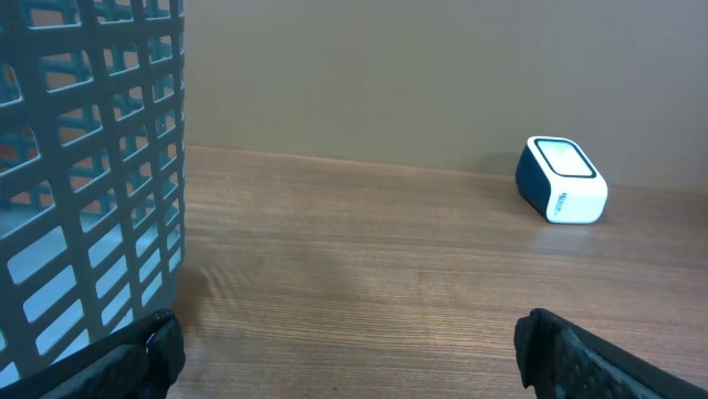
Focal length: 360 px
- What is the remaining forward travel for the fingers to reach the grey plastic basket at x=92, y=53 in cm? Tell me briefly.
- Roughly 9.9 centimetres ahead of the tips.
- Relative to the hand, does the grey plastic basket fall on the left or right? Answer in a sentence.
- Pretty sure it's left.
